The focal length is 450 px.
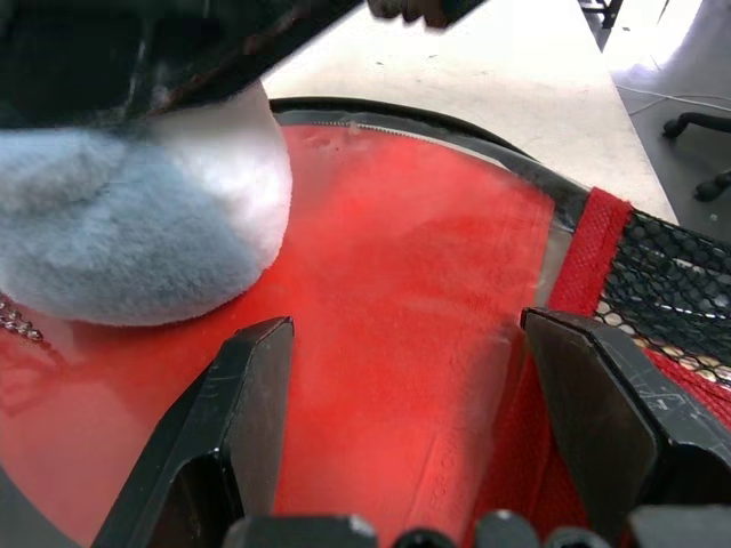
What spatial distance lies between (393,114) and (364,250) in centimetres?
6.2

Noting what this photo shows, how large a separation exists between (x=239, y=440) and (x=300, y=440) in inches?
1.34

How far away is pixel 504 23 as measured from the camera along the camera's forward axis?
0.284 metres

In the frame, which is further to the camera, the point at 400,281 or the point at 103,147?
the point at 400,281

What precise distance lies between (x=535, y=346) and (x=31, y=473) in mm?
111

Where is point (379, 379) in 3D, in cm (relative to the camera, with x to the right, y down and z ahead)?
(0.3, 2.4, 10.4)

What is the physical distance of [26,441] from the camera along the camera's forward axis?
9.7 cm

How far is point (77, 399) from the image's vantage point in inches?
4.02

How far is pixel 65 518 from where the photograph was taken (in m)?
0.088

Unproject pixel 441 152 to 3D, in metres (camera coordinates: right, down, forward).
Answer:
(0.025, -0.042, 0.150)

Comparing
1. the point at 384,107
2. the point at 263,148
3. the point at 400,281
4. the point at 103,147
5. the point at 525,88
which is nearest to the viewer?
the point at 103,147

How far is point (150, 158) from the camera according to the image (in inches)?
2.78

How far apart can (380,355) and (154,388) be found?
5.3cm

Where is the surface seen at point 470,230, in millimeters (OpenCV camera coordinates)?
(30, -14, 132)

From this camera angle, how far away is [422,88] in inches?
8.98

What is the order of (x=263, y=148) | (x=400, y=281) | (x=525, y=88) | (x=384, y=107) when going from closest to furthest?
1. (x=263, y=148)
2. (x=400, y=281)
3. (x=384, y=107)
4. (x=525, y=88)

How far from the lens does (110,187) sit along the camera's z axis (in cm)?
7.0

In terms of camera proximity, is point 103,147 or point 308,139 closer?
point 103,147

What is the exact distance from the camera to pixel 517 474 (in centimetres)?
8.8

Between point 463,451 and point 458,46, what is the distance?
242 millimetres

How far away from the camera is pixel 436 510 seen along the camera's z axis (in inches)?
3.37

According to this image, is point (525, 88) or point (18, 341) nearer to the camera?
point (18, 341)

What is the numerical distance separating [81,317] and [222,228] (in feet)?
0.116
